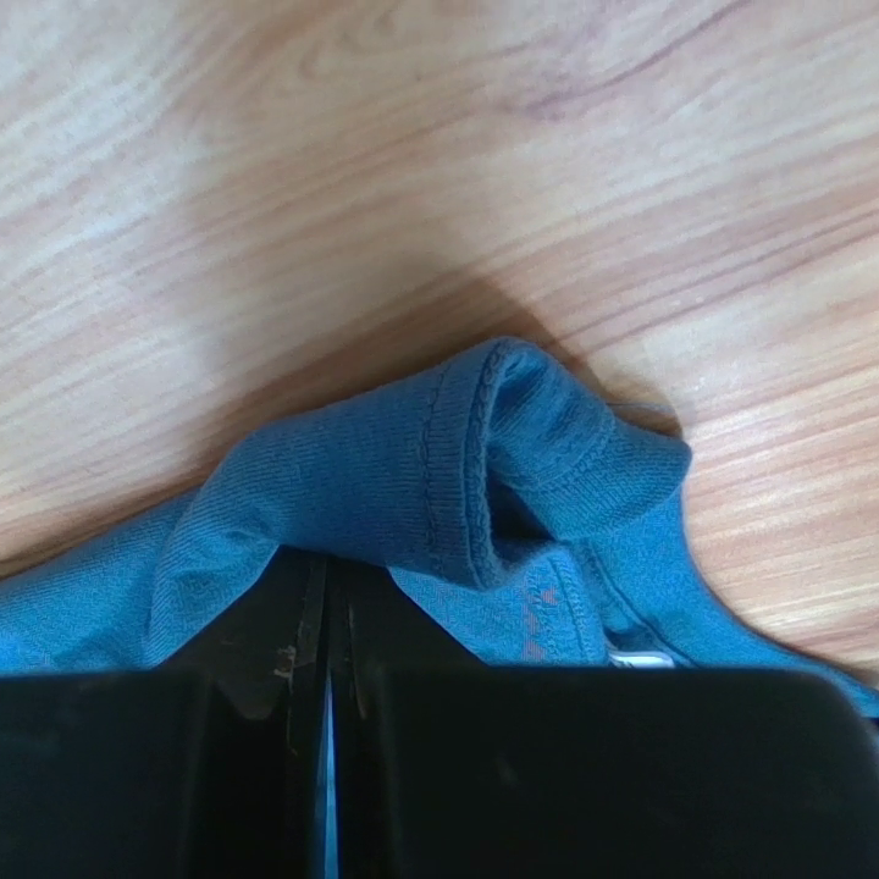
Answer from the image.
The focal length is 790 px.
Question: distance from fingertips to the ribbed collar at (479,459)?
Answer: 56 mm

